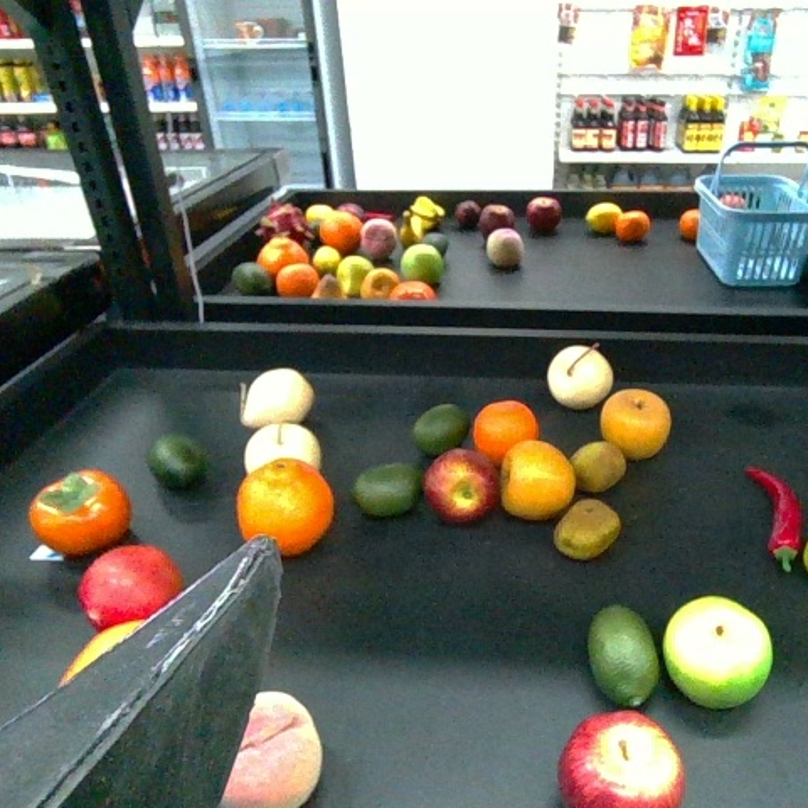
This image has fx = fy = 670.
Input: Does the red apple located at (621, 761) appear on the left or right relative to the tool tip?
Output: right
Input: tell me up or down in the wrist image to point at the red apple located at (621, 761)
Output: down
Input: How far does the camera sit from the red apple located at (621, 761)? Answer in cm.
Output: 42.4
